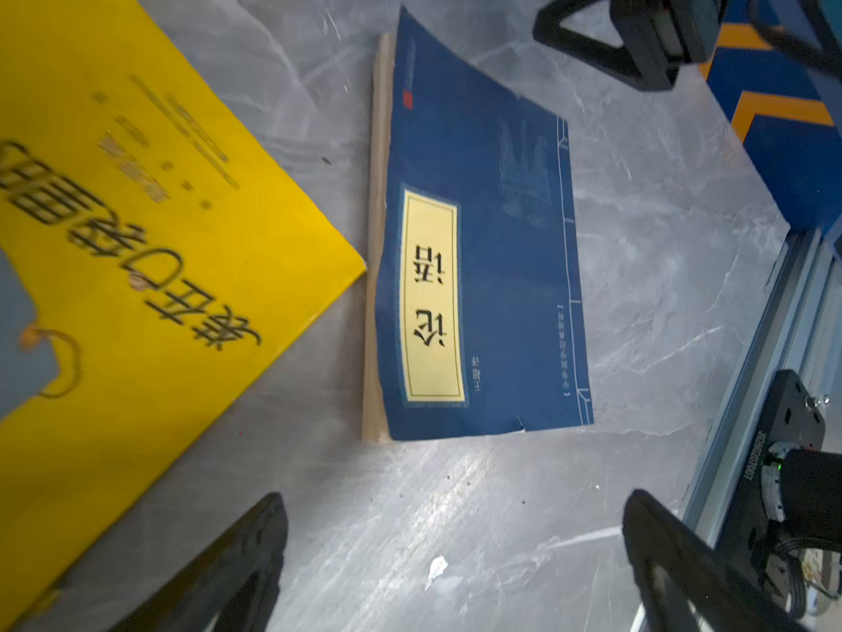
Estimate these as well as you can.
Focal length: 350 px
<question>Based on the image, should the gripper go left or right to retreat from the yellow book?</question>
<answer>right</answer>
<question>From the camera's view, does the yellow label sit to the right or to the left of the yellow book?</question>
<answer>right</answer>
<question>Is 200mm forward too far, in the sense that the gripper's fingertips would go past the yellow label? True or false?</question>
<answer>true</answer>
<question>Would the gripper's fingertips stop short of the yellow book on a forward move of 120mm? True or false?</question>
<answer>false</answer>
